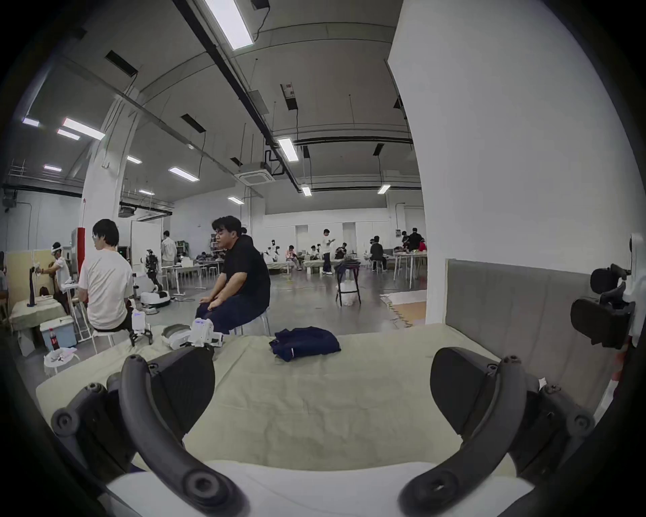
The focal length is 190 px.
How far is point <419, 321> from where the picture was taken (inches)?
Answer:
It's roughly 80.9 inches from the lens.
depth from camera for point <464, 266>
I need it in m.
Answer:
Roughly 0.787 meters.
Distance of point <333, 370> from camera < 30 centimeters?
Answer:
nope
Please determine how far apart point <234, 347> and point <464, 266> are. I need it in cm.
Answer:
Looks like 122.3 centimeters.
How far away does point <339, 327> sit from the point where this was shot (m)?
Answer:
Its depth is about 2.210 meters.
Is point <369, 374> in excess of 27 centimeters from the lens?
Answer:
yep
